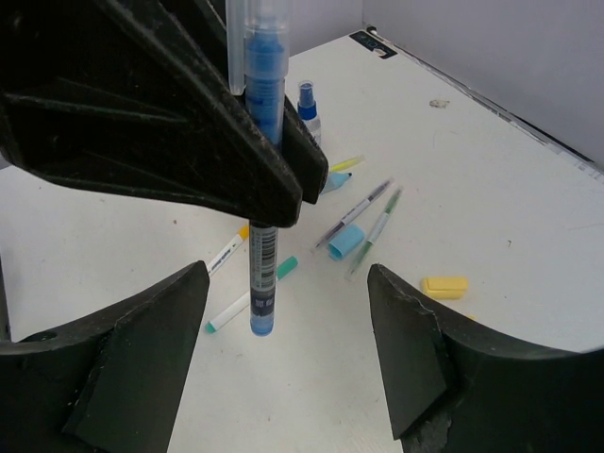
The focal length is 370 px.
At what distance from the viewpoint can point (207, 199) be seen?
10.5 centimetres

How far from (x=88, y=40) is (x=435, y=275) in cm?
39.0

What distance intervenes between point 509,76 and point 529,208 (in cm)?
23.9

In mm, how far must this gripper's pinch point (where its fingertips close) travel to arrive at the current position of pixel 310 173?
53

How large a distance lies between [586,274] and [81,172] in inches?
18.89

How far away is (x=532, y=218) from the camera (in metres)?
0.446

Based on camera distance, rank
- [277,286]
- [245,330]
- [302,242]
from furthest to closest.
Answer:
[302,242] > [277,286] > [245,330]

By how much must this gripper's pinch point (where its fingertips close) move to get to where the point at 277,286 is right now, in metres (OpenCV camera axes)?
(-0.021, 0.044, 0.265)

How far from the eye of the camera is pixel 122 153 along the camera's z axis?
0.108 meters

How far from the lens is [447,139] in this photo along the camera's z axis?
53.6cm

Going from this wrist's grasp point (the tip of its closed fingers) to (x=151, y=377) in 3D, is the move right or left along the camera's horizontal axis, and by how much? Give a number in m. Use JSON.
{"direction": "left", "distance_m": 0.033}

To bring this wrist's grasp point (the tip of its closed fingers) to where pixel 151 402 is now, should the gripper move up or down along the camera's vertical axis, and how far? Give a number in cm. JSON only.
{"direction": "down", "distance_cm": 2.8}

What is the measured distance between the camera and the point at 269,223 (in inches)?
4.09

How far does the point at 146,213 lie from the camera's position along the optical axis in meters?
0.488

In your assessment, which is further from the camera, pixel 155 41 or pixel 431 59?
pixel 431 59

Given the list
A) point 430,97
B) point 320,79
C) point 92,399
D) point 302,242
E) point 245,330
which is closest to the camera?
point 92,399

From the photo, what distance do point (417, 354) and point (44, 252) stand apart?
513mm

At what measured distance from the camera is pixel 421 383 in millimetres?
86

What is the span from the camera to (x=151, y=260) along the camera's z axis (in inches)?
17.53

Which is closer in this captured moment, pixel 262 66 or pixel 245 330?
pixel 262 66

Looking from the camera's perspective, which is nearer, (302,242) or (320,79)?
(302,242)

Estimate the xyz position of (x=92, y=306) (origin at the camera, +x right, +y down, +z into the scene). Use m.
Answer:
(-0.237, 0.084, 0.414)

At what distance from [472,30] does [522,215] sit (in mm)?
324

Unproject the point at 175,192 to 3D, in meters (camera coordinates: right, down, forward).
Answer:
(-0.037, -0.011, 0.106)

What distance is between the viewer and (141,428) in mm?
90

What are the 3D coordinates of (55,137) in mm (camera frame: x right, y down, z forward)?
(-72, -28, 107)

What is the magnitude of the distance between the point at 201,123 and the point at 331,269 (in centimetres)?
34.3
